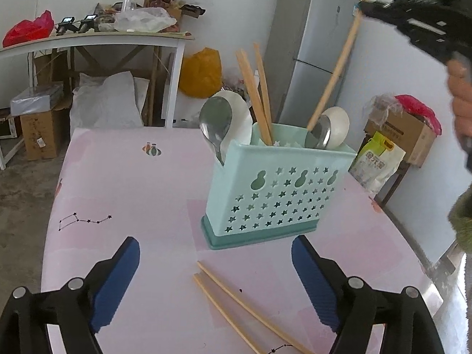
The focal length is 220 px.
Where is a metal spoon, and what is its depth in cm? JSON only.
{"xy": [216, 114], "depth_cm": 21.2}
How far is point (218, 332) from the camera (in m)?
0.177
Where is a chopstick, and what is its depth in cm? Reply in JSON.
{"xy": [224, 288], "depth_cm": 22.1}
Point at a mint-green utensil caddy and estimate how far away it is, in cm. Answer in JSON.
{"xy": [268, 192], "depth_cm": 23.4}
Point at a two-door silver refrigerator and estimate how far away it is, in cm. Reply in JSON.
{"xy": [314, 10], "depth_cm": 125.2}
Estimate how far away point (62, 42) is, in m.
0.614
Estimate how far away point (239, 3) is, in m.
1.603
